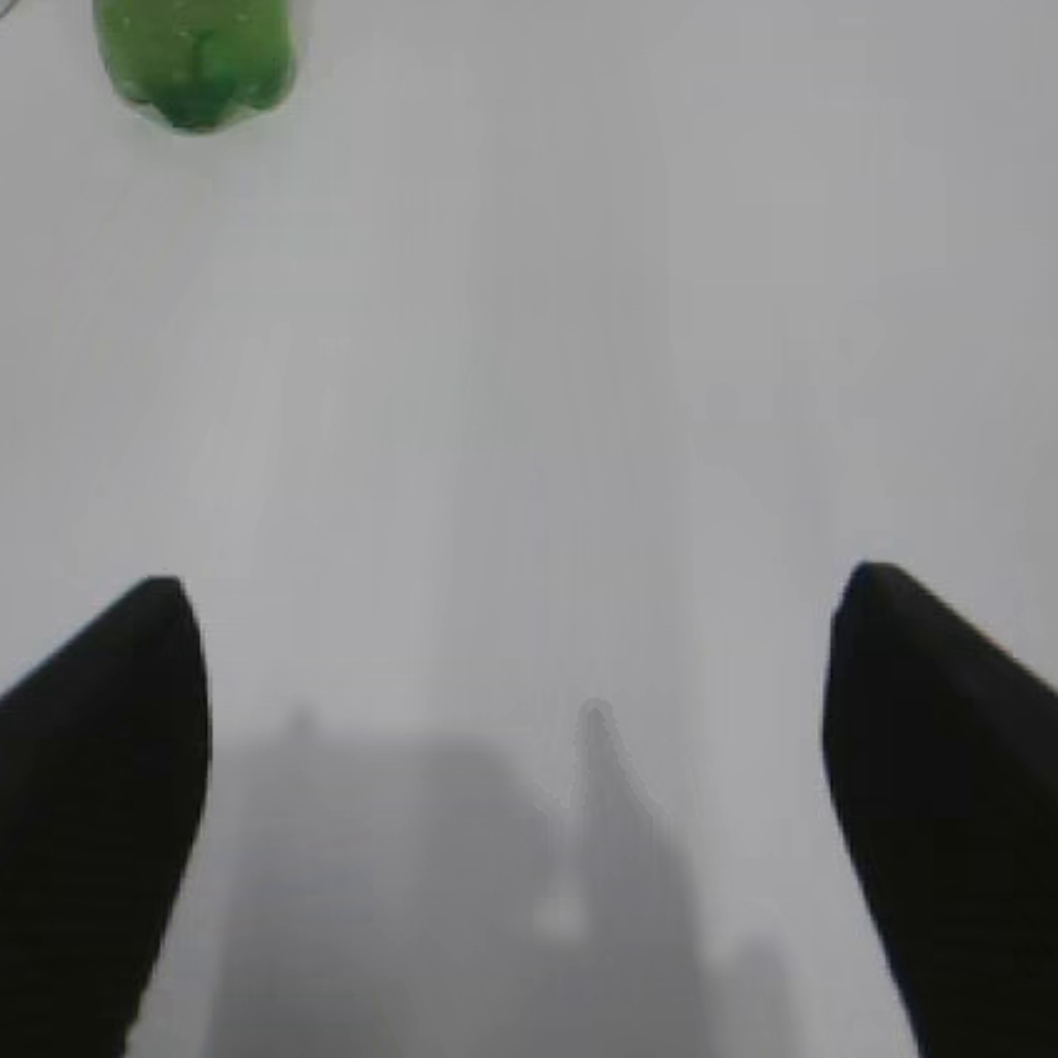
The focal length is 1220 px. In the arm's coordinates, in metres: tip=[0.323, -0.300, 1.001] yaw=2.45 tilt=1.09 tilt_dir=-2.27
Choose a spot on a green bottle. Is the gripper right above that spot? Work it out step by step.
Green bottle: at (191, 6)
Where the gripper would land: (502, 1007)
Error right in the image: about -0.078 m
Error up in the image: about 0.215 m
Image right, in the arm's axes = (cos(yaw), sin(yaw)) = (cos(2.45), sin(2.45)) = (-0.770, 0.638)
Image up, in the arm's axes = (-sin(yaw), cos(yaw)) = (-0.638, -0.770)
Move = error right * image right + error up * image up = -0.078 * (-0.770, 0.638) + 0.215 * (-0.638, -0.770) = (-0.077, -0.215) m
Target = tip + move = (0.323, -0.300) + (-0.077, -0.215) = (0.246, -0.515) m
Length of the move = sqrt((-0.077)^2 + (-0.215)^2) = 0.228 m
Lined up (within 0.02 m)? 0.228 >= 0.02, so no
